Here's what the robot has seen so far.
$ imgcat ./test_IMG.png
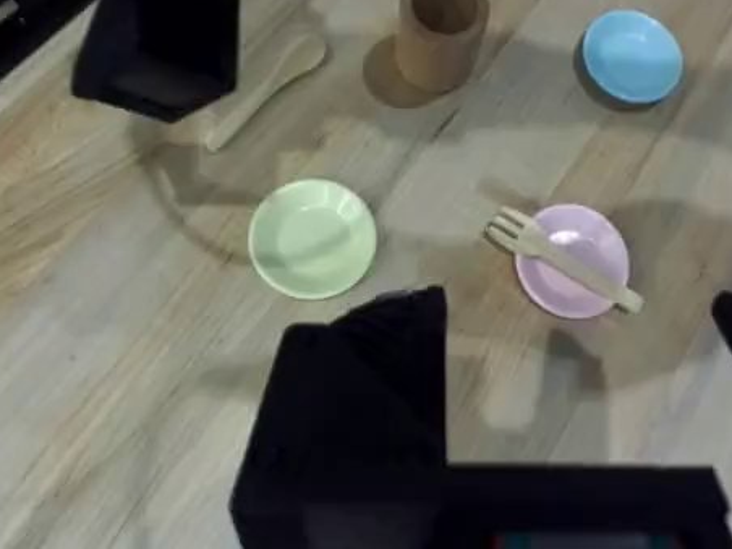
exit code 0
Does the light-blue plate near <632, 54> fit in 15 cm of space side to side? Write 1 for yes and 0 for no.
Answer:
1
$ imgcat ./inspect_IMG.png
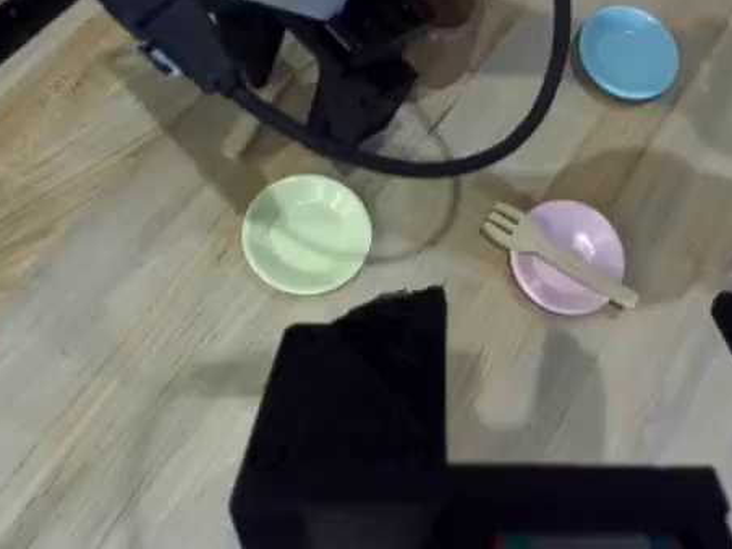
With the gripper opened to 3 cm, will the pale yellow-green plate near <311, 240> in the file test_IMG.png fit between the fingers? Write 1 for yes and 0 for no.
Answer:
0
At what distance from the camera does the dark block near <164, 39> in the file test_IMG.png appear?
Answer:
around 19.5 cm
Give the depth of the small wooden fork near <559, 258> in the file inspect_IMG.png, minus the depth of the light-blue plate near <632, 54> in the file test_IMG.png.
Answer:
-6.6 cm
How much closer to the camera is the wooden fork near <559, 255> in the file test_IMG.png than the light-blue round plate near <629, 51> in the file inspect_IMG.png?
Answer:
6.3 cm
